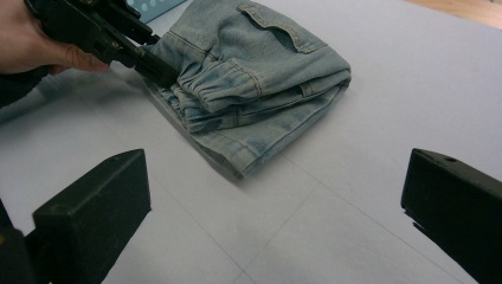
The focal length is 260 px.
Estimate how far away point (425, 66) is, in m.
0.279
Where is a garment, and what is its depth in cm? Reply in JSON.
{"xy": [264, 77], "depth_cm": 20.6}
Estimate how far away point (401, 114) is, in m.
0.248
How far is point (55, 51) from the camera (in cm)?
21.7
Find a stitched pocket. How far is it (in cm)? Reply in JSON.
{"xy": [272, 20], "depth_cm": 25.7}
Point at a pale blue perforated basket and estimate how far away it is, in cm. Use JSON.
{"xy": [152, 13], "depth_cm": 37.1}
